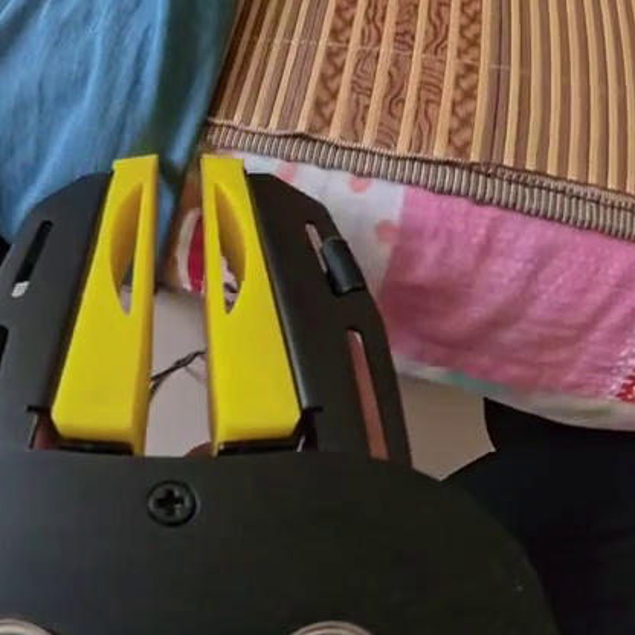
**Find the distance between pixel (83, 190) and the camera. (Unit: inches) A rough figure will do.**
3 inches

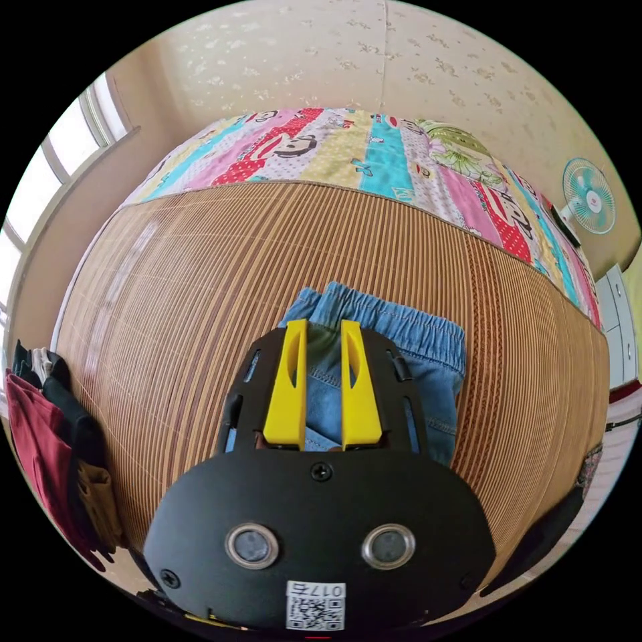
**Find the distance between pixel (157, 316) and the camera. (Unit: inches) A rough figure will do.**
8 inches

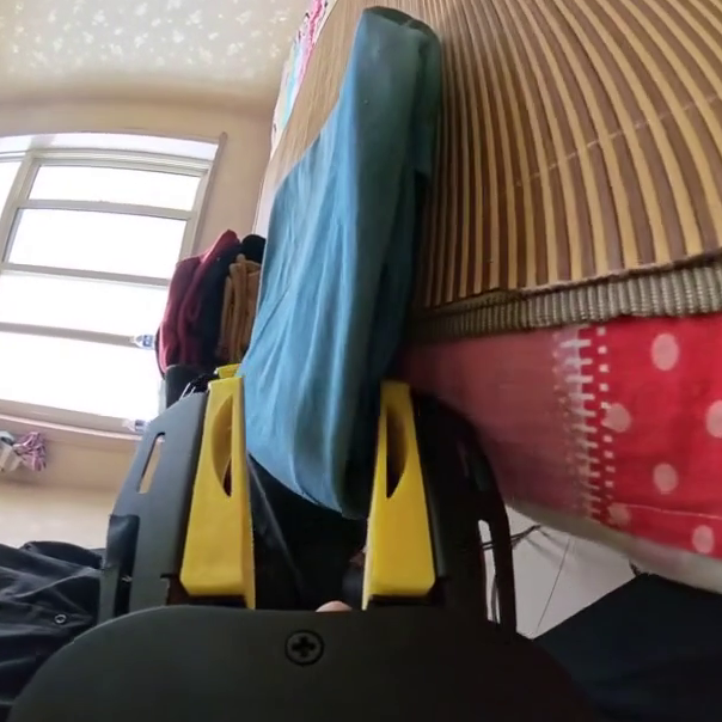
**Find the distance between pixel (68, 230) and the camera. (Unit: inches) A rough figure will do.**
56 inches

